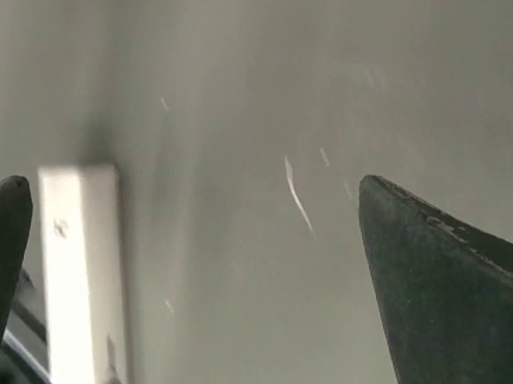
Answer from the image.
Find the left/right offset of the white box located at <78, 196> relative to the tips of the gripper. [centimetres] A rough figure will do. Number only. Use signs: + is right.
-9
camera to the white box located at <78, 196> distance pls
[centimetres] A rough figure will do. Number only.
39
